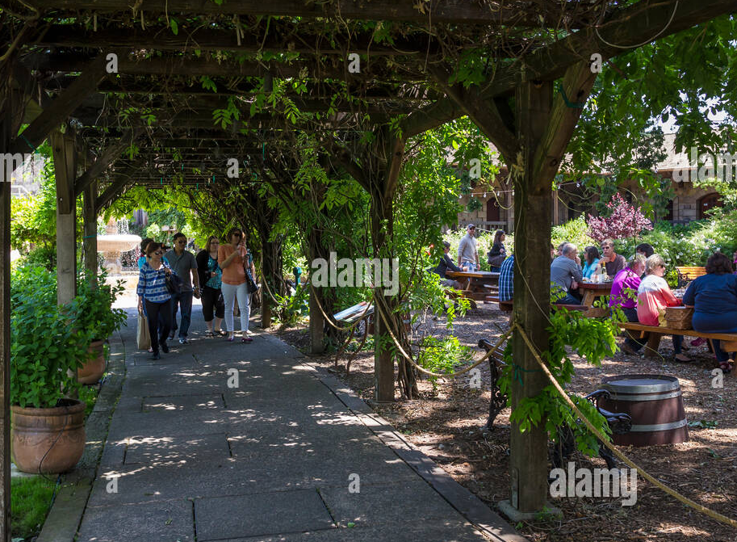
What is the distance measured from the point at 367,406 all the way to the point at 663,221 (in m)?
22.3

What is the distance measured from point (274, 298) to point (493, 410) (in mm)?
7789

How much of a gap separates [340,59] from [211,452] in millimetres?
3393

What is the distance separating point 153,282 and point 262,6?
280 inches

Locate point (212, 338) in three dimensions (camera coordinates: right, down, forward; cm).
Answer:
(-282, 122, 1372)

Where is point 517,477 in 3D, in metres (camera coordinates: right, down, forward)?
(0.96, 1.33, 4.87)

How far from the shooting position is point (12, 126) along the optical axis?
4657 millimetres

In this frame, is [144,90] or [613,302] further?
[613,302]

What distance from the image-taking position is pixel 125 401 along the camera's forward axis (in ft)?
27.3

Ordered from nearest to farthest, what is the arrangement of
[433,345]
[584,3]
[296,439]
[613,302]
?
[584,3] < [296,439] < [433,345] < [613,302]

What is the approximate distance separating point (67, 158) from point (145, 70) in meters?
3.74

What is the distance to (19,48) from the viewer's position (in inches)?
179

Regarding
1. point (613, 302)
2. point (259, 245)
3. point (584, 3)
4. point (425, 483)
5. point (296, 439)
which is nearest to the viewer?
point (584, 3)

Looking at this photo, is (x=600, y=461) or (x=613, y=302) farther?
(x=613, y=302)

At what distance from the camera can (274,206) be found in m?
11.8

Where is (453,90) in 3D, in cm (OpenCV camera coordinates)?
(58, -123, 529)

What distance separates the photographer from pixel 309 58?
19.7 feet

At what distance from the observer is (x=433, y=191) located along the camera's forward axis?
313 inches

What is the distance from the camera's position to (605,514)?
480cm

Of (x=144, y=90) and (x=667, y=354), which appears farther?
(x=667, y=354)

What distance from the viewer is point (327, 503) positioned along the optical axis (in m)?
5.04

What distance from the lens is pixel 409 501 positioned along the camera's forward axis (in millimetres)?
5089

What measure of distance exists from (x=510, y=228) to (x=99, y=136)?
62.2 feet
